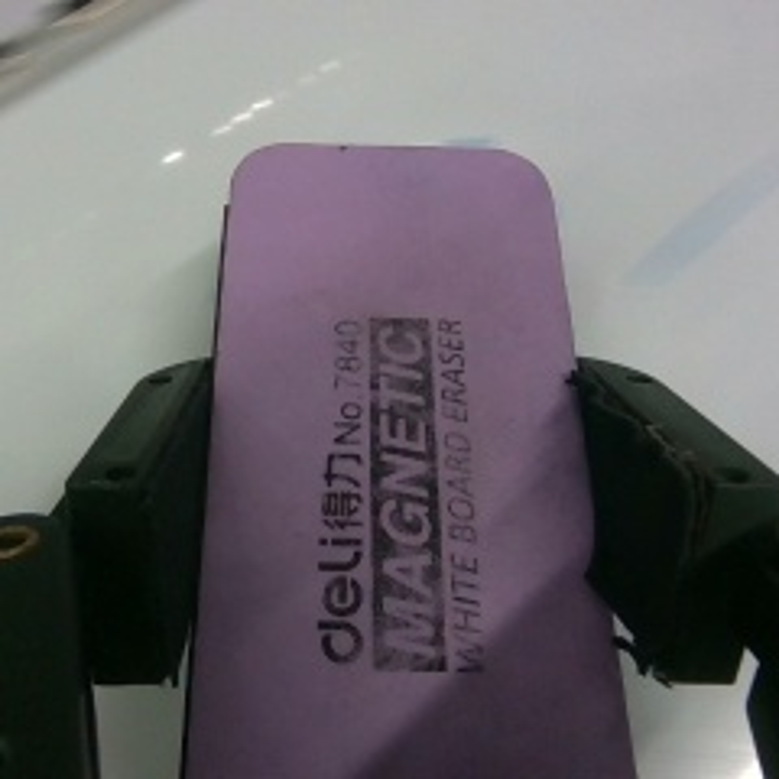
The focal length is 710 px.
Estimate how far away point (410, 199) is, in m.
0.098
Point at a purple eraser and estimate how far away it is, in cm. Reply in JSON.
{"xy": [407, 657], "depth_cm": 7.5}
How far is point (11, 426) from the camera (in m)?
0.129
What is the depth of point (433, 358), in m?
0.089
